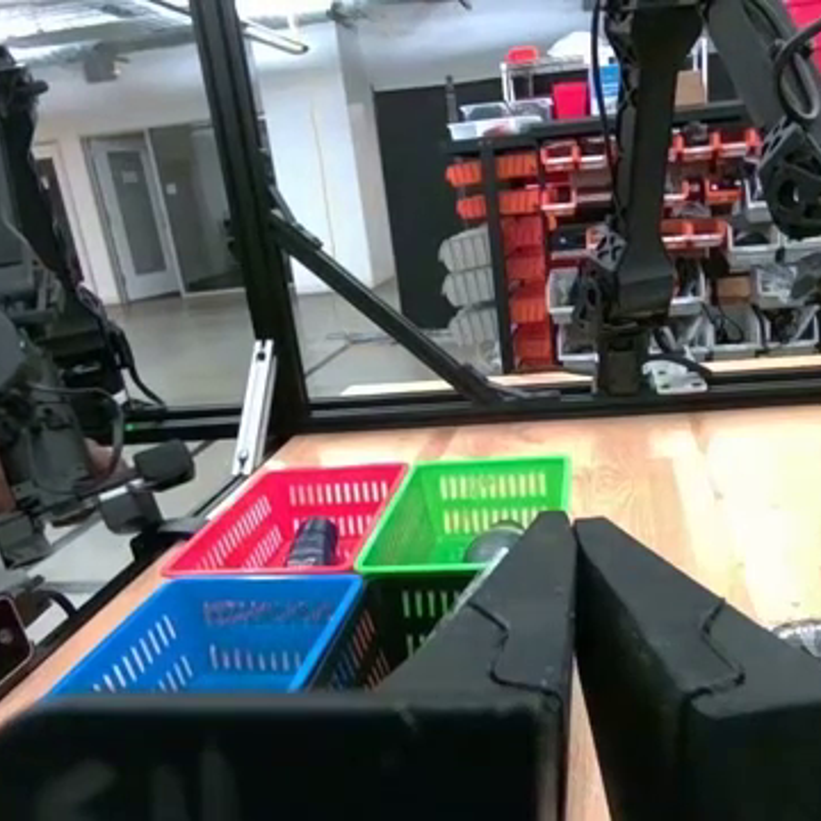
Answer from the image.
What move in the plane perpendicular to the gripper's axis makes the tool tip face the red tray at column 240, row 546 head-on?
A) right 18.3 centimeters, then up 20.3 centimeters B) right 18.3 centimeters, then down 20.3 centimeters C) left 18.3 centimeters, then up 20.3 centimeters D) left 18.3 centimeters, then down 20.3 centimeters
D

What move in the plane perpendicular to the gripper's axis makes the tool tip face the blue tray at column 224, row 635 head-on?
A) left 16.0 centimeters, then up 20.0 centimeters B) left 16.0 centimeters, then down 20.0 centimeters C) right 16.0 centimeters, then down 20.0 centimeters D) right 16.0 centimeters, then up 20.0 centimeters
B

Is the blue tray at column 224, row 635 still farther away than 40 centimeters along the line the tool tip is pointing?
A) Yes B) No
B

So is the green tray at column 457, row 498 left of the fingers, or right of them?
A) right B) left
B

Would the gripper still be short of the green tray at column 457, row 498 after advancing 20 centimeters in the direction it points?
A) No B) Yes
B

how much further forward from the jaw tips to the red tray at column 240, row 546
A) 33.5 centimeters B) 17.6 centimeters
A

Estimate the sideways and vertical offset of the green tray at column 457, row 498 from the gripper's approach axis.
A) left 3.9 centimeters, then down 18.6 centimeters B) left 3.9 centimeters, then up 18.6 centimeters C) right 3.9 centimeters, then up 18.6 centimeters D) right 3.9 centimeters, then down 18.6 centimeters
A

